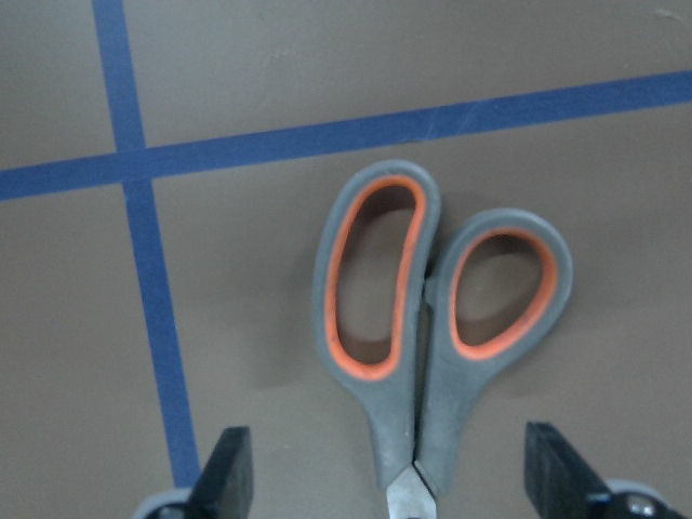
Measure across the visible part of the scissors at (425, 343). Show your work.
True size ≈ 6.6 cm
Opposite edges: (313, 273), (488, 382)
Apparent size = √((488 − 313)² + (382 − 273)²) = 206 px
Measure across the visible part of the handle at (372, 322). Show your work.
True size ≈ 3.4 cm
Opposite edges: (312, 315), (416, 327)
Apparent size = √((416 − 312)² + (327 − 315)²) = 105 px
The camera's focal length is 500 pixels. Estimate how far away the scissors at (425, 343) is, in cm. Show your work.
Distance = focal length × true size ÷ apparent size = 500 × 6.6 ÷ 206 = 16.0 cm
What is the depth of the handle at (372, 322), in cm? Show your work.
Distance = focal length × true size ÷ apparent size = 500 × 3.4 ÷ 105 = 16.2 cm
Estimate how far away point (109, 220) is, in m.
0.169
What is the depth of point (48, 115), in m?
0.167
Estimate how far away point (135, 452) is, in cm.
17.4
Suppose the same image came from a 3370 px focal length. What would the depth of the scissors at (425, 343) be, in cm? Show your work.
Distance = focal length × true size ÷ apparent size = 3370 × 6.6 ÷ 206 = 108.0 cm
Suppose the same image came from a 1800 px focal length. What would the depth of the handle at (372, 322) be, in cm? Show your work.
Distance = focal length × true size ÷ apparent size = 1800 × 3.4 ÷ 105 = 58.3 cm
